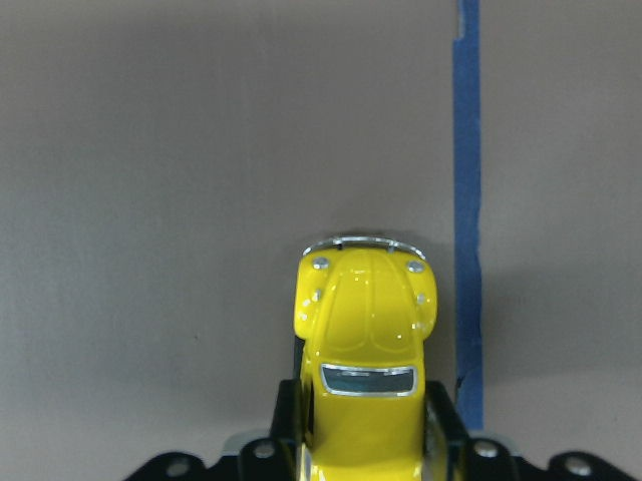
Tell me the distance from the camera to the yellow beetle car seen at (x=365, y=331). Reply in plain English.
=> 14.4 centimetres from the camera.
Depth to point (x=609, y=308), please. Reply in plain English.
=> Looks like 17.9 centimetres.
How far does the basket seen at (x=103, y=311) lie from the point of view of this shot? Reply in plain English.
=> I can't see the basket here.
